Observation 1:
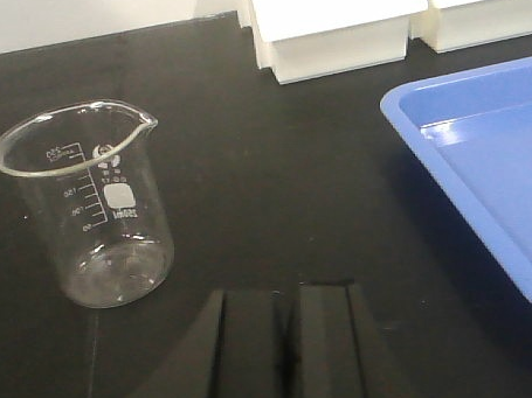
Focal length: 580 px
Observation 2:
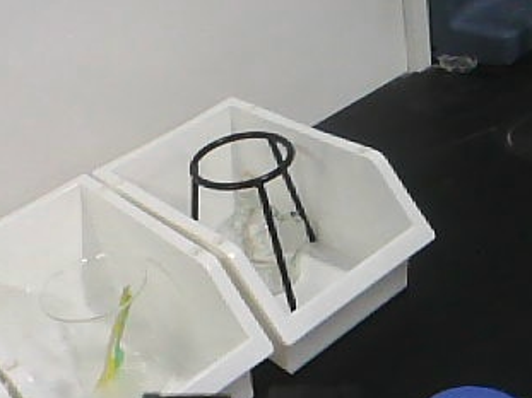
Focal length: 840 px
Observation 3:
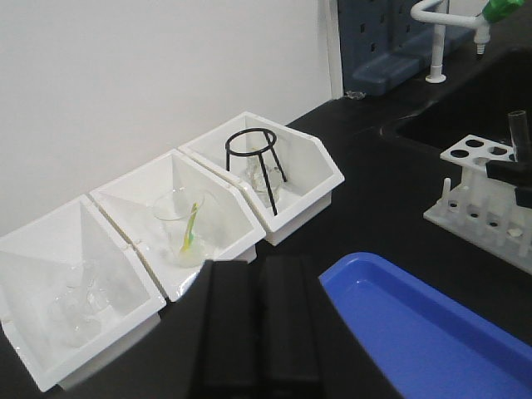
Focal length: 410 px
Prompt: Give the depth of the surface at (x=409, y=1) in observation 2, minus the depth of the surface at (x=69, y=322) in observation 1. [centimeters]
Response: 62.9 cm

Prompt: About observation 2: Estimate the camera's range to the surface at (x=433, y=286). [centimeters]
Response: 67.6 cm

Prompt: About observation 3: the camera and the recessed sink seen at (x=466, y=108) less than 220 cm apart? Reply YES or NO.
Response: YES

